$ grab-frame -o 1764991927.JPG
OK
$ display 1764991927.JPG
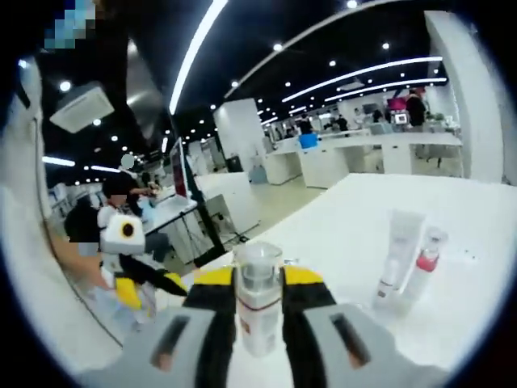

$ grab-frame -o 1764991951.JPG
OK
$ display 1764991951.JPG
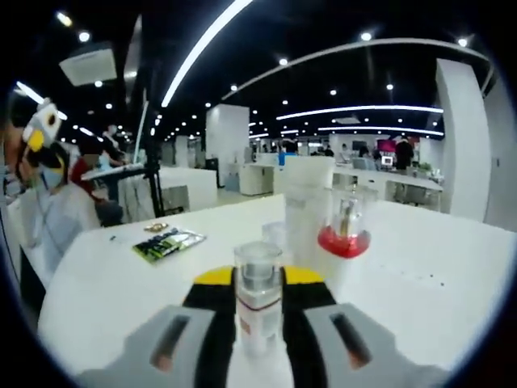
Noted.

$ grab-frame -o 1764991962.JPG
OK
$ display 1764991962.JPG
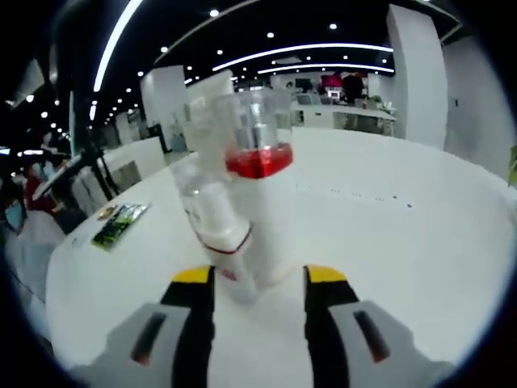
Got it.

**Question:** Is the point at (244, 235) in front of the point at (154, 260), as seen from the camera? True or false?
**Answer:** True

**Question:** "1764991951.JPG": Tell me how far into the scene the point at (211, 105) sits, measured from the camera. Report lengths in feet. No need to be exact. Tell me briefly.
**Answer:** Looks like 15 feet.

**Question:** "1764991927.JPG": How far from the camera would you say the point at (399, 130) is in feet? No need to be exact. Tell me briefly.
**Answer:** I'd say 8 feet.

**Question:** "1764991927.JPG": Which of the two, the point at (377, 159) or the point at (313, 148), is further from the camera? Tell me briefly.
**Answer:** That's the point at (377, 159).

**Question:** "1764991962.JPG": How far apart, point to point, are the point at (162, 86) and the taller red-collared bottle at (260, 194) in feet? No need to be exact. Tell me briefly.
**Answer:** Around 16 feet.

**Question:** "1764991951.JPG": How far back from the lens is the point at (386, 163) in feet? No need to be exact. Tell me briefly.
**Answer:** It's roughly 12 feet from the lens.

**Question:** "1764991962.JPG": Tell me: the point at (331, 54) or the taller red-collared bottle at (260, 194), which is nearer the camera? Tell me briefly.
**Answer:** the taller red-collared bottle at (260, 194)

